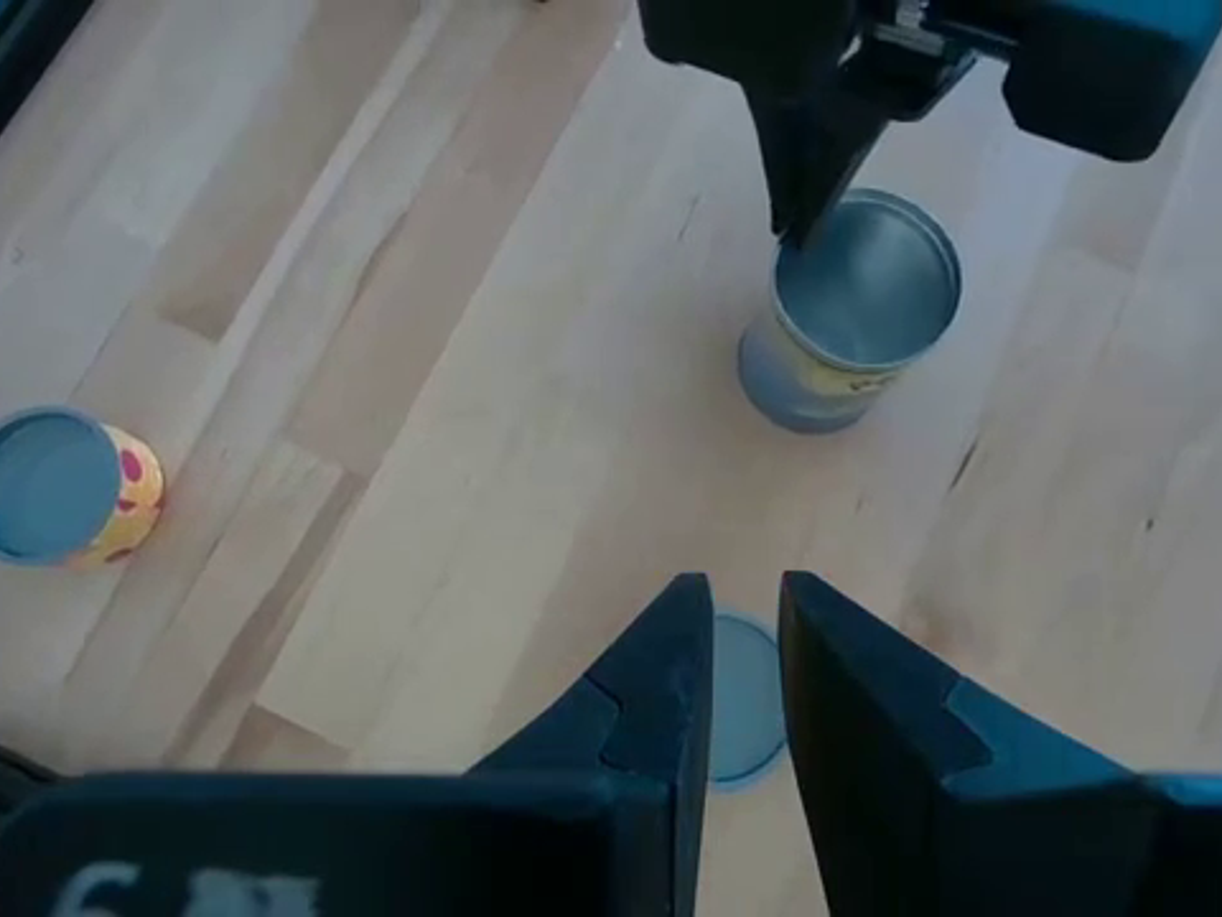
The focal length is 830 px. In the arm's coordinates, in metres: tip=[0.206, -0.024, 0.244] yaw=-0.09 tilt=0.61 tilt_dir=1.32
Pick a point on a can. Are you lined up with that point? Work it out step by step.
Can: at (62, 472)
Spot straight below the gripper: (620, 660)
Error right in the picture ≈ -0.229 m
Error up in the picture ≈ 0.073 m
Picture right, in the arm's axes = (cos(yaw), sin(yaw)) = (cos(-0.09), sin(-0.09)) = (0.996, -0.090)
Picture up, in the arm's axes = (-sin(yaw), cos(yaw)) = (0.090, 0.996)
Move = error right * picture right + error up * picture up = -0.229 * (0.996, -0.090) + 0.073 * (0.090, 0.996) = (-0.222, 0.093) m
Goal = tip + move = (0.206, -0.024) + (-0.222, 0.093) = (-0.016, 0.069) m
Distance to move = sqrt((-0.222)^2 + 0.093^2) = 0.241 m
Lined up (within 0.02 m)? 0.241 >= 0.02, so no
